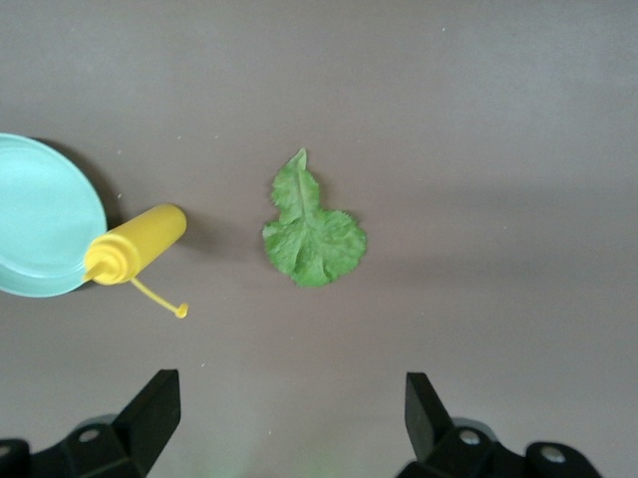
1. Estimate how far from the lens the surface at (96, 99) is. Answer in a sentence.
From where the picture was taken, the surface at (96, 99) is about 43.2 centimetres away.
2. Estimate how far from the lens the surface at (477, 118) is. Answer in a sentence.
From where the picture was taken, the surface at (477, 118) is about 44.1 centimetres away.
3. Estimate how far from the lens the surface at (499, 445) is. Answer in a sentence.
From where the picture was taken, the surface at (499, 445) is about 10.6 centimetres away.
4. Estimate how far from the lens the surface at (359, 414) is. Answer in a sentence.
From where the picture was taken, the surface at (359, 414) is about 57.6 centimetres away.
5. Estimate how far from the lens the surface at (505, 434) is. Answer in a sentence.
From where the picture was taken, the surface at (505, 434) is about 59.1 centimetres away.
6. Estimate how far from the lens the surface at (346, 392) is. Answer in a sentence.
From where the picture was taken, the surface at (346, 392) is about 56.2 centimetres away.
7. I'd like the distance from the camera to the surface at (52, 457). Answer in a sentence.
The picture puts the surface at (52, 457) at a depth of 10.1 centimetres.
